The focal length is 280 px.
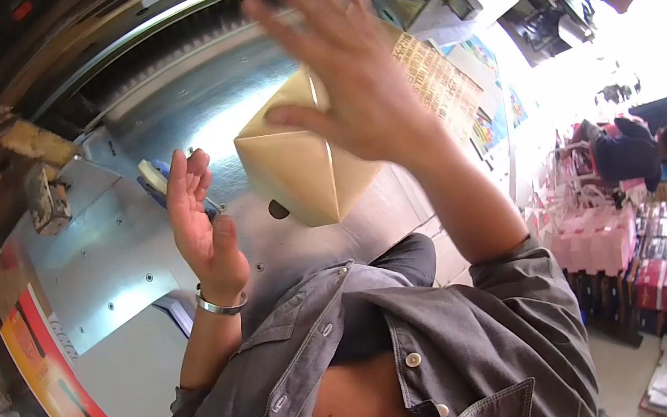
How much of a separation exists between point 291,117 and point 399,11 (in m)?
0.591

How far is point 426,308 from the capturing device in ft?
0.738

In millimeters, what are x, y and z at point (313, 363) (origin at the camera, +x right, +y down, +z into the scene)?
(-15, 120, 192)

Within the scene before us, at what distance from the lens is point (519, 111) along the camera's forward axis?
0.663m

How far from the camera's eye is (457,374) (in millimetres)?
156

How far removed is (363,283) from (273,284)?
0.283m

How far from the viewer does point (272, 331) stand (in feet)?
0.838

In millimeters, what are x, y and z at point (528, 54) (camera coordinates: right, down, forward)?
(1310, -1061, 1290)

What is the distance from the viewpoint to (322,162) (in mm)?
324

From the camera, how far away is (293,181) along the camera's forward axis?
0.333 metres

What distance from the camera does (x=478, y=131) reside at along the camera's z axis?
61.6cm

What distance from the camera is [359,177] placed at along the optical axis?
33.7cm

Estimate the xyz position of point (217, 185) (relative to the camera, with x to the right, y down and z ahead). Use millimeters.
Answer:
(-216, -46, 488)

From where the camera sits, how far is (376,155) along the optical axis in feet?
0.735
